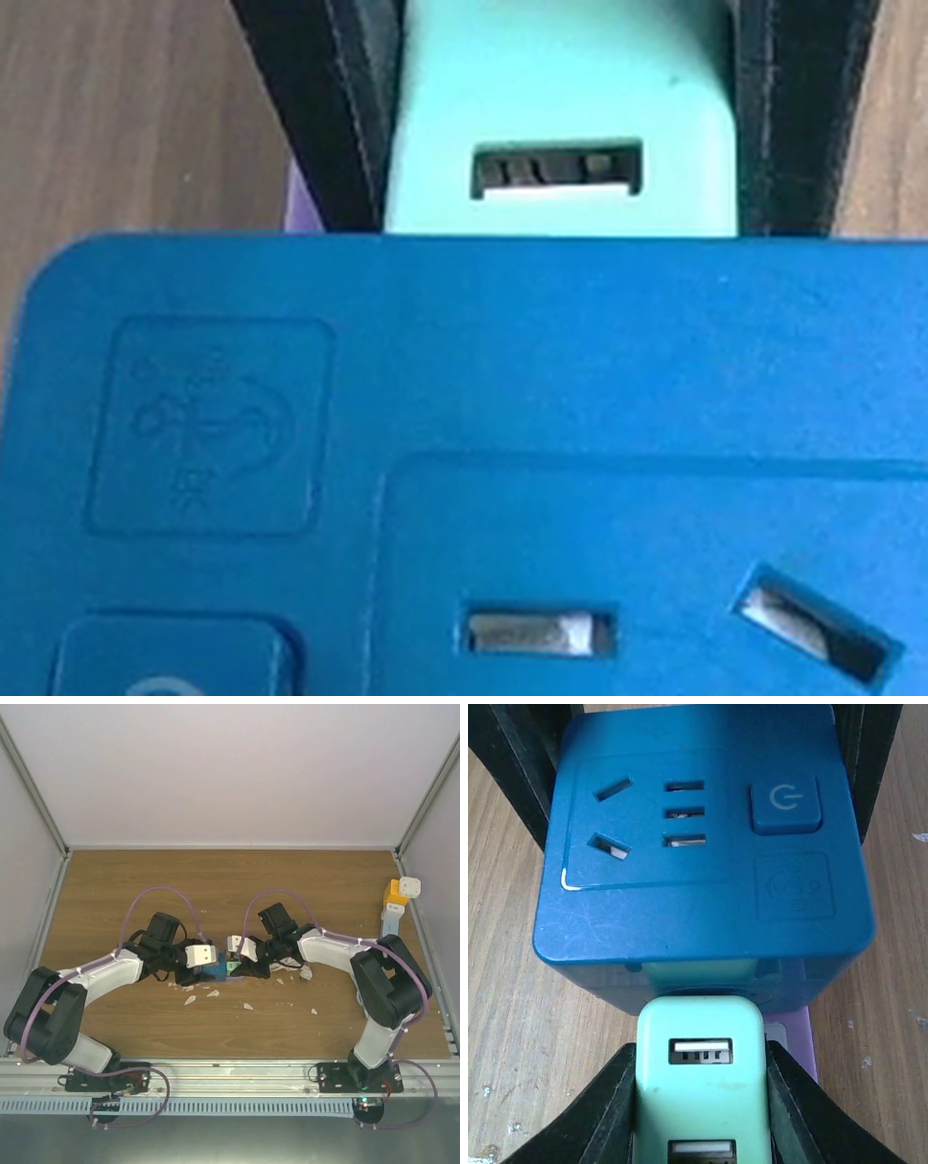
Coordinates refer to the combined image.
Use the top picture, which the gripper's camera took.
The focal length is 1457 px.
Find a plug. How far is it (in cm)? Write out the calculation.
Location: (567, 80)
Edges: (405, 49), (730, 49)
Size in the image = 730 - 405 = 325 px
Physical size ≈ 2.4 cm
Distance from the camera = focal length · physical size / size in the image = 1457 · 2.4 / 325 = 10.8 cm
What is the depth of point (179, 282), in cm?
8.4
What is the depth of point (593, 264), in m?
0.083
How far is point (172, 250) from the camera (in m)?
0.085
